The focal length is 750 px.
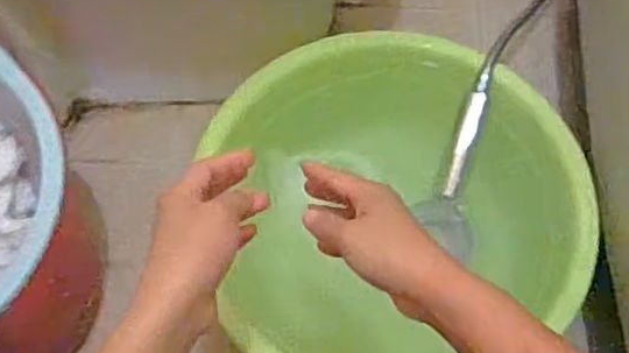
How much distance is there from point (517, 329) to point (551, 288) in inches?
16.65

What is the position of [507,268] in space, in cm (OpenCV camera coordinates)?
(22.2, 10.6, 84.9)

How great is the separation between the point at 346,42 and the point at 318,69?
52 millimetres

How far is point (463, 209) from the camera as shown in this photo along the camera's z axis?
89.0 cm

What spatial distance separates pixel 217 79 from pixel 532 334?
2.542ft

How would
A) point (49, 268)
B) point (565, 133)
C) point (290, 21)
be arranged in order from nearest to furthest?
point (565, 133), point (49, 268), point (290, 21)

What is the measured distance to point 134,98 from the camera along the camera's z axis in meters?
1.06

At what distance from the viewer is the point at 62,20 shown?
97.7 cm

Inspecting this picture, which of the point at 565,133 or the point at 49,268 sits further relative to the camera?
the point at 49,268

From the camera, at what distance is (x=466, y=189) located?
89.8 cm

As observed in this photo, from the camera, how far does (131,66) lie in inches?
41.26

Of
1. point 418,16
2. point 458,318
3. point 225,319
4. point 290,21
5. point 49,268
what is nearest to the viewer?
point 458,318

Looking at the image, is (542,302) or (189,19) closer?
(542,302)

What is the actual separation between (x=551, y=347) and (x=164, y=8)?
783 mm

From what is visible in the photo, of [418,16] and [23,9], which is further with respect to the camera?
[418,16]

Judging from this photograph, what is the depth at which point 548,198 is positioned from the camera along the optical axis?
865mm

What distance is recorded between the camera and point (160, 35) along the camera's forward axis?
1.05m

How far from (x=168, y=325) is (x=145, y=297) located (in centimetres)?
2.1

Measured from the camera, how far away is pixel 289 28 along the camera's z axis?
3.679 ft

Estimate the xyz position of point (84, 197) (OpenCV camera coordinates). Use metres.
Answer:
(-0.314, 0.029, 1.041)

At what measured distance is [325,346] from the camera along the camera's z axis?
2.555ft

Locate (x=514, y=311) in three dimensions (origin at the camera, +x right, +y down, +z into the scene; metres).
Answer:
(0.116, 0.078, 0.426)

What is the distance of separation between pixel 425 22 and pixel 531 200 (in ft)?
1.74
